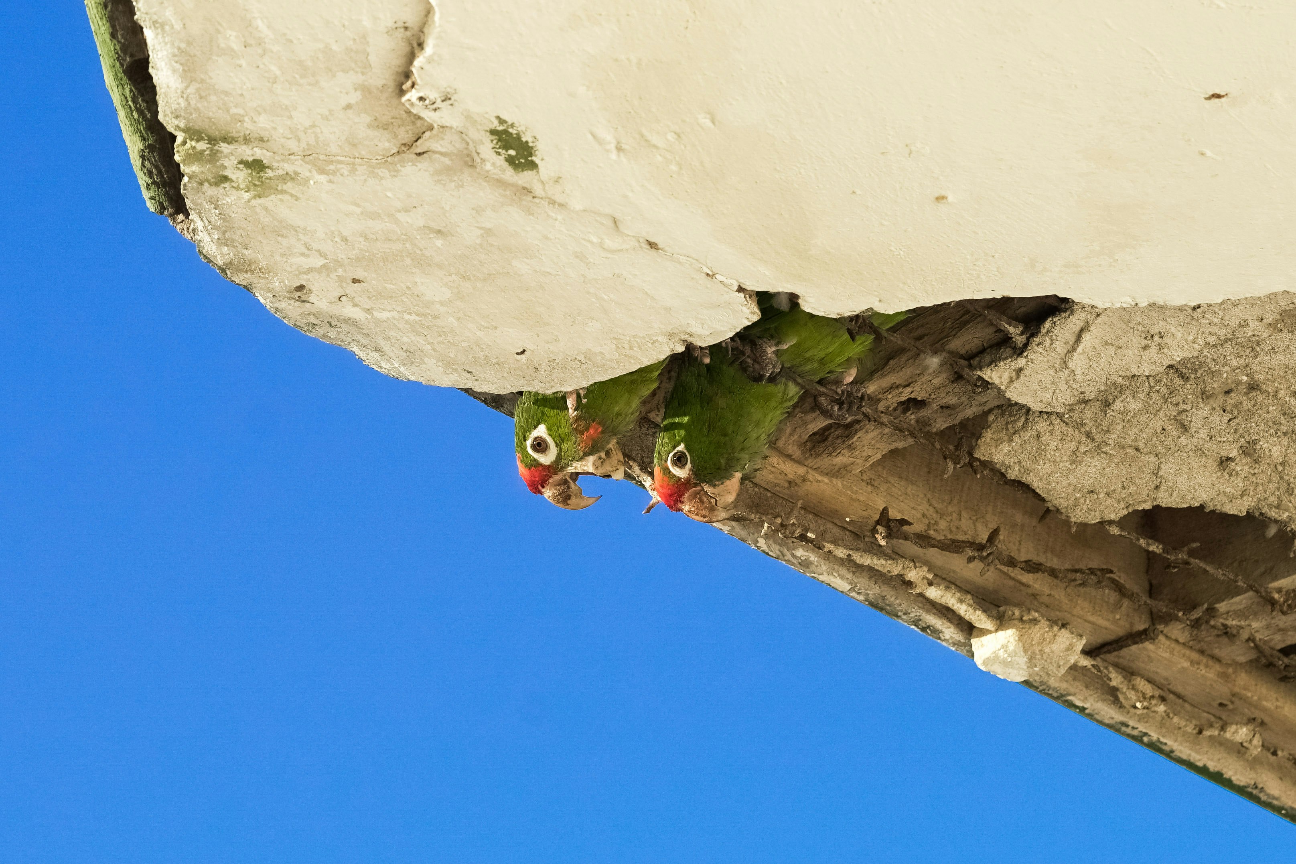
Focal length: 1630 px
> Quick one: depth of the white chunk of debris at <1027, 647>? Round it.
I'd say 38 in.
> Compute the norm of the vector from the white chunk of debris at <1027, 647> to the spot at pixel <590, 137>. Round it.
That's roughly 19 in.
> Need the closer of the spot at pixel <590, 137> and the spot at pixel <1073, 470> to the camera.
I'd say the spot at pixel <590, 137>.
